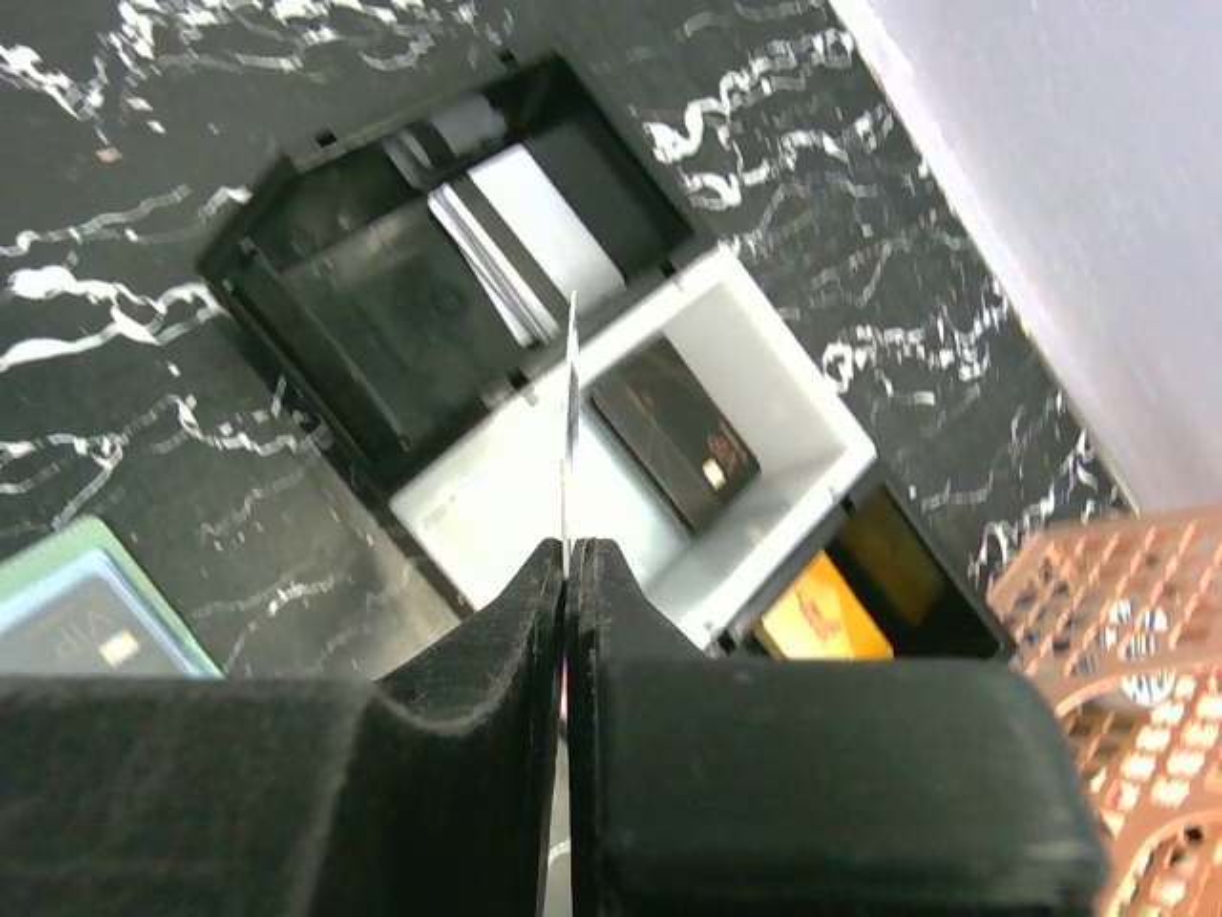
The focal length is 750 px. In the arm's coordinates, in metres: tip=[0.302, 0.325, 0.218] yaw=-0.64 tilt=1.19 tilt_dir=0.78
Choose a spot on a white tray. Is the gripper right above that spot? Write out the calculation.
White tray: at (783, 533)
Where the gripper would land: (415, 620)
Offset right in the image ~ 0.139 m
Offset up in the image ~ 0.035 m
Image right, in the arm's axes = (cos(yaw), sin(yaw)) = (cos(-0.64), sin(-0.64)) = (0.802, -0.597)
Image up, in the arm's axes = (-sin(yaw), cos(yaw)) = (0.597, 0.802)
Move = offset right * image right + offset up * image up = 0.139 * (0.802, -0.597) + 0.035 * (0.597, 0.802) = (0.132, -0.055) m
Goal = tip + move = (0.302, 0.325) + (0.132, -0.055) = (0.434, 0.270) m
Distance to move = sqrt(0.132**2 + (-0.055)**2) = 0.143 m
Lined up (within 0.02 m)? 0.143 >= 0.02, so no
